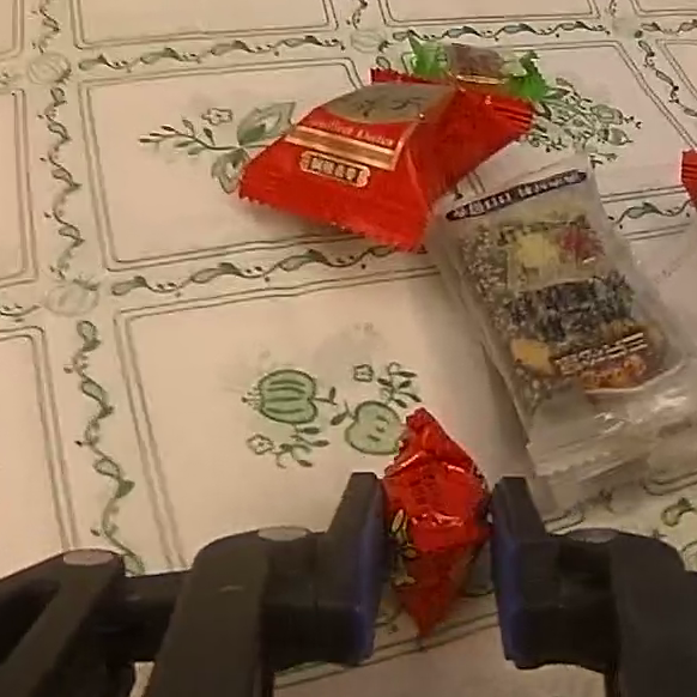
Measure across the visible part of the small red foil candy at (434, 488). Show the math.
Real size ≈ 3.6 cm
Edge pixels: (426, 411), (448, 609)
Apparent size = √((448 - 426)² + (609 - 411)²) = 199 px
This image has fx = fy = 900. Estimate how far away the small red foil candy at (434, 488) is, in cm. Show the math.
Depth = focal length · real size / apparent size = 900 · 3.6 / 199 = 16.3 cm
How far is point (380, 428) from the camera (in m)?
0.19
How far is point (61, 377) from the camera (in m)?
0.18
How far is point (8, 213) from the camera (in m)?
0.20
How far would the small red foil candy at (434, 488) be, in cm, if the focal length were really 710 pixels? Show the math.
Depth = focal length · real size / apparent size = 710 · 3.6 / 199 = 12.8 cm
